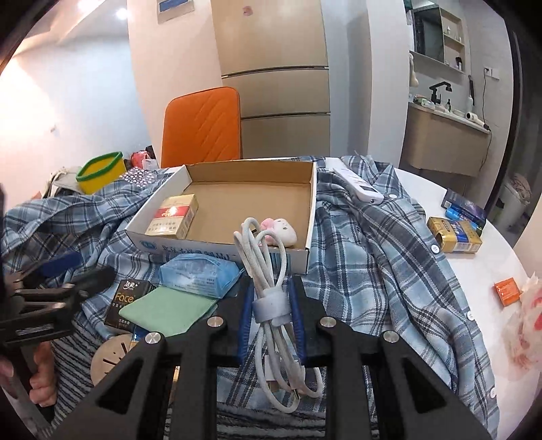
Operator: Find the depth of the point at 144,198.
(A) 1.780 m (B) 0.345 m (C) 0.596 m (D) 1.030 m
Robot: (B) 0.345 m
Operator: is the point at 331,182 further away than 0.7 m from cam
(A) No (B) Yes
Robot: (A) No
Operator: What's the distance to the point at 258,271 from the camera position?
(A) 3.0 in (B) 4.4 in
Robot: (B) 4.4 in
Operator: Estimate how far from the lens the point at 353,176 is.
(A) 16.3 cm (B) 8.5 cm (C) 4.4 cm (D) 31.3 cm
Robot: (D) 31.3 cm
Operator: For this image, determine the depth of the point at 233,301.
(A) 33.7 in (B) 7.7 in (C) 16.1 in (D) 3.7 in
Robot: (D) 3.7 in
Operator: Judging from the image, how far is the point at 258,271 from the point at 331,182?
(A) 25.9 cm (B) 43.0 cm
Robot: (A) 25.9 cm
